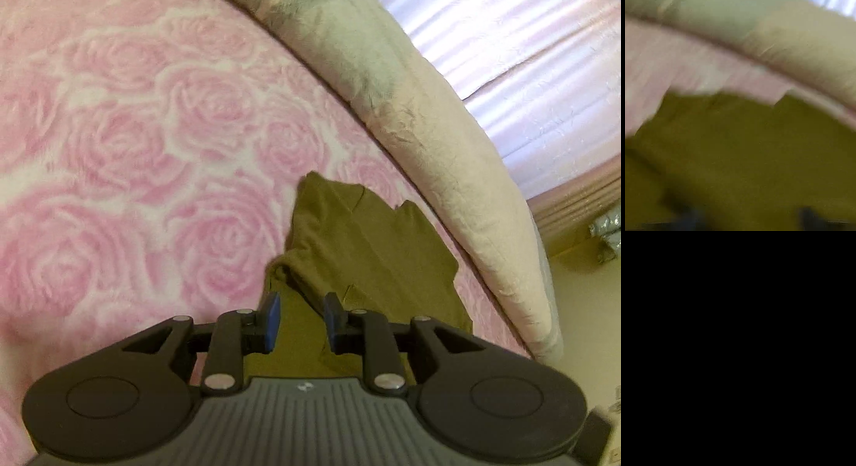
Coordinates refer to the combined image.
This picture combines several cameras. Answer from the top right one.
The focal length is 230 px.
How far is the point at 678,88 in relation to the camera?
43.0 centimetres

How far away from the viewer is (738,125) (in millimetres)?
358

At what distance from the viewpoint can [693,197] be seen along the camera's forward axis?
246 mm

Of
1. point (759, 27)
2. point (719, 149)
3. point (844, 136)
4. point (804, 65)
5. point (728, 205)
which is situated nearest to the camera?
point (728, 205)

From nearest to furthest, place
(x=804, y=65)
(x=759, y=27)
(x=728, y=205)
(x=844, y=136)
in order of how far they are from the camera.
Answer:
(x=728, y=205) → (x=844, y=136) → (x=804, y=65) → (x=759, y=27)

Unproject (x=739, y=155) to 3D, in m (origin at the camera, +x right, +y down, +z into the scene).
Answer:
(-0.001, 0.054, 0.309)

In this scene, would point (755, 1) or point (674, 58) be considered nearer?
point (674, 58)

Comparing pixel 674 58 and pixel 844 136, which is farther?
pixel 674 58

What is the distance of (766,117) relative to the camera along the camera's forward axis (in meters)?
0.388

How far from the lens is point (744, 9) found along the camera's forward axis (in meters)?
0.608

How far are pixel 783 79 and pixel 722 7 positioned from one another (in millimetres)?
286

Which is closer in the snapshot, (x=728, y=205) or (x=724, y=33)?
(x=728, y=205)

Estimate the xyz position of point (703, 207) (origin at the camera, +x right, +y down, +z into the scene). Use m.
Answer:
(-0.043, 0.101, 0.239)

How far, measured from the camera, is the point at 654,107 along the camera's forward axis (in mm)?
371

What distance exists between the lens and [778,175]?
271 millimetres

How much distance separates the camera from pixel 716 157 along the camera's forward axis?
0.301 meters

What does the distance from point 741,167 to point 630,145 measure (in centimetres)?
15.2

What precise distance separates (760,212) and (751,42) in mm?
384

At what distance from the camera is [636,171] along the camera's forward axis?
26.2 cm

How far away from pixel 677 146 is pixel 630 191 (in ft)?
0.309

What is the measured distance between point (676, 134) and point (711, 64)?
25.9cm

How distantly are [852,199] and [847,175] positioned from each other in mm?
43

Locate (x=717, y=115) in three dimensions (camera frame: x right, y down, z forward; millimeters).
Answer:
(-37, -1, 364)
